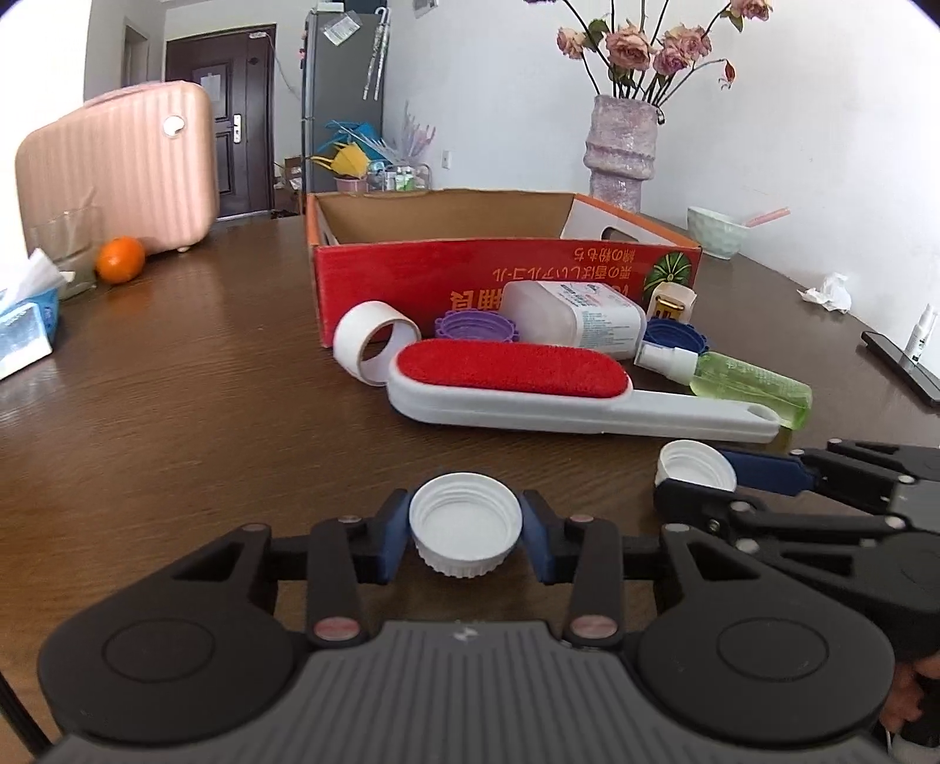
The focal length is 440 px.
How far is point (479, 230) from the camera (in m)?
0.487
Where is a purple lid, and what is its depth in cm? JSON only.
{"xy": [476, 325], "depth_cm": 27.4}
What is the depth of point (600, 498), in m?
0.189
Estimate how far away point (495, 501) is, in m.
0.140
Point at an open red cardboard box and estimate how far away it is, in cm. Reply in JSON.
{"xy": [470, 271], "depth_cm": 27.4}
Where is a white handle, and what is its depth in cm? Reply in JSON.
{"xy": [675, 414], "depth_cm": 21.3}
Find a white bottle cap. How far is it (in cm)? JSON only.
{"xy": [465, 526], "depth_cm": 13.6}
